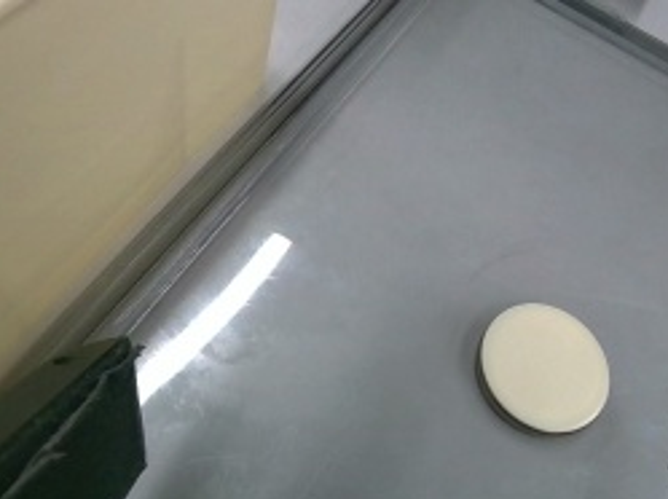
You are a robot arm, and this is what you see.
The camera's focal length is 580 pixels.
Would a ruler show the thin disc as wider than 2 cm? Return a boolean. true
